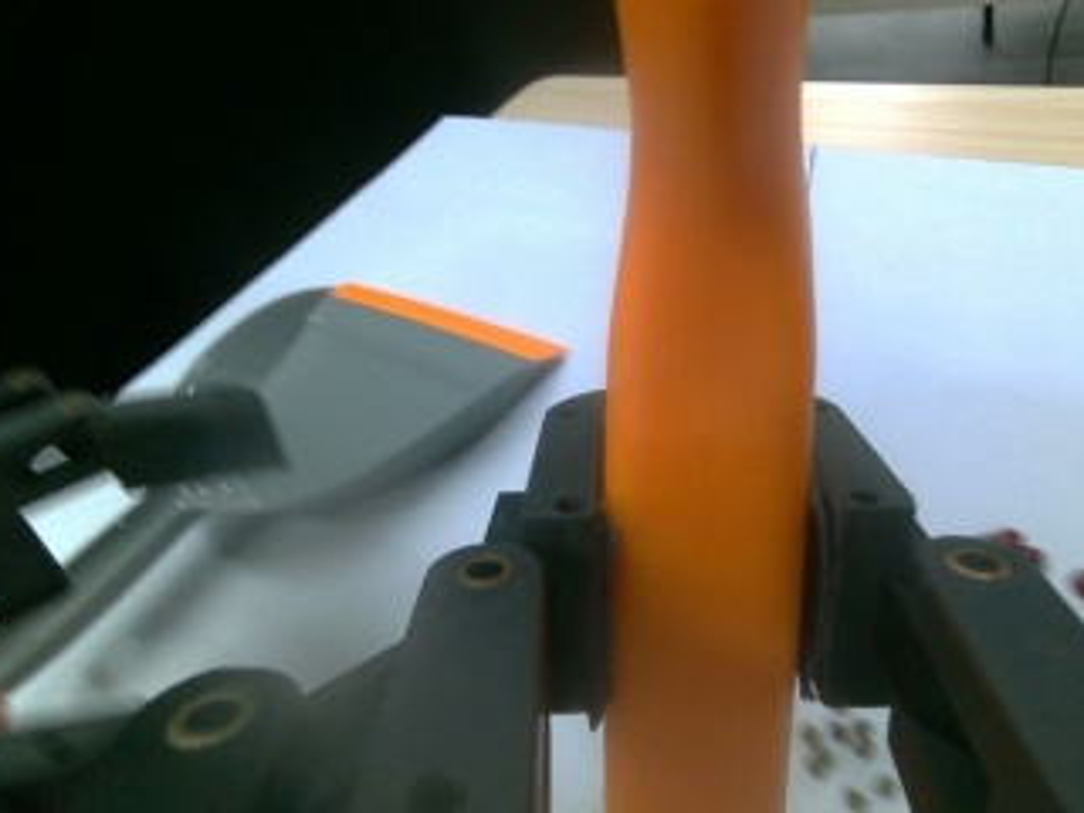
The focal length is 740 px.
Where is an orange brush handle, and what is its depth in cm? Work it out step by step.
Position in the image: (713, 330)
Opposite edges: (608, 406), (811, 406)
Size in the image = 811 − 608 = 203 px
True size ≈ 2.2 cm
Distance from the camera = focal length × true size ÷ size in the image = 740 × 2.2 ÷ 203 = 8.0 cm
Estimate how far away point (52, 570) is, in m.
0.203
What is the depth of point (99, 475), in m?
0.176
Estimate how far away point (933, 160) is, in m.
0.349
